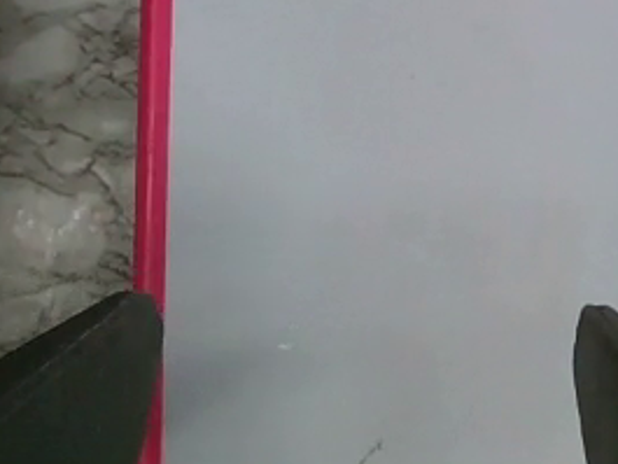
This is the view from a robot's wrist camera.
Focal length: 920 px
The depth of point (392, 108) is 251 millimetres.
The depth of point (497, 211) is 284 millimetres.
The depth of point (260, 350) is 219 millimetres.
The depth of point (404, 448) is 253 millimetres.
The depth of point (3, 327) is 360 millimetres.
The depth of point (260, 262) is 219 millimetres.
